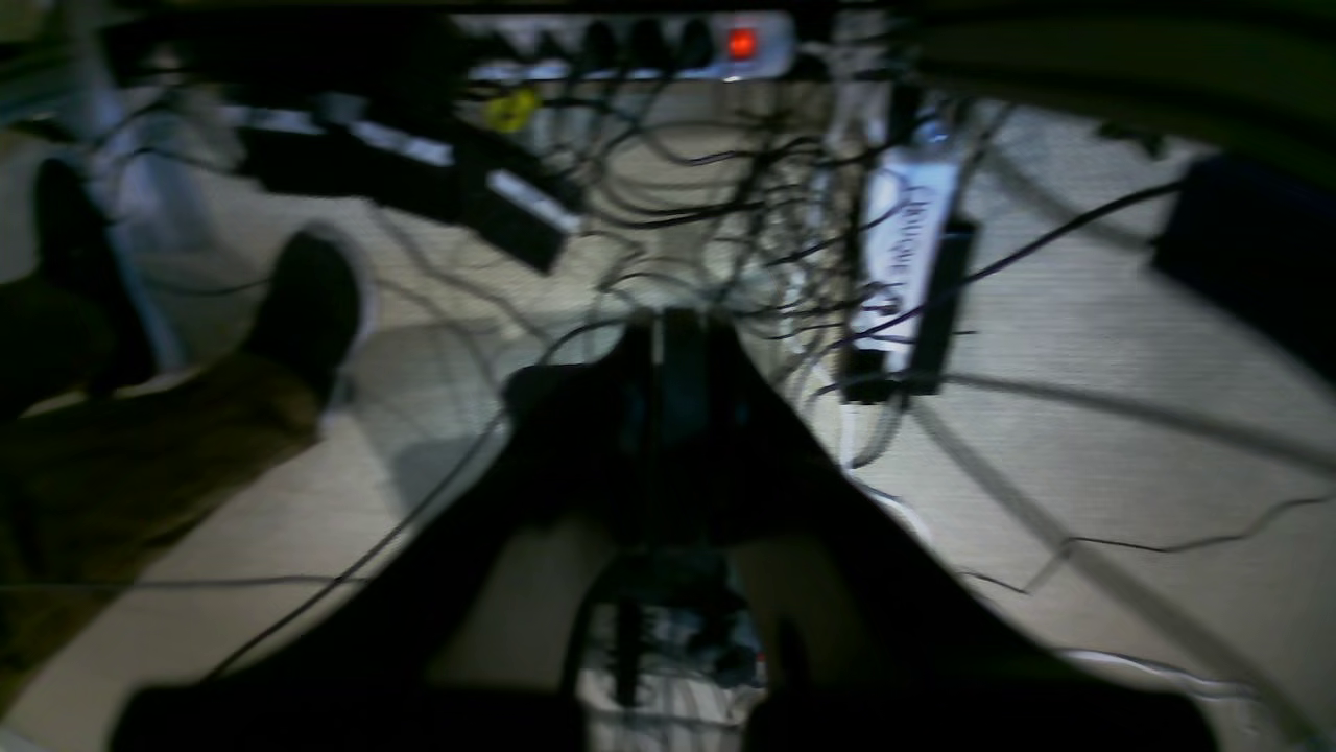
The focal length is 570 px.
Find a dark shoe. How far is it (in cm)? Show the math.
Position in the image: (313, 322)
Opposite edges: (283, 364), (353, 243)
Size in the image = √((353 - 283)² + (364 - 243)²) = 140 px
Real size ≈ 17.3 cm
Depth = focal length · real size / size in the image = 570 · 17.3 / 140 = 70.4 cm
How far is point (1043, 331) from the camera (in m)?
0.73
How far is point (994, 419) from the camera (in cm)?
80.2
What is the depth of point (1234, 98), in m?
0.17
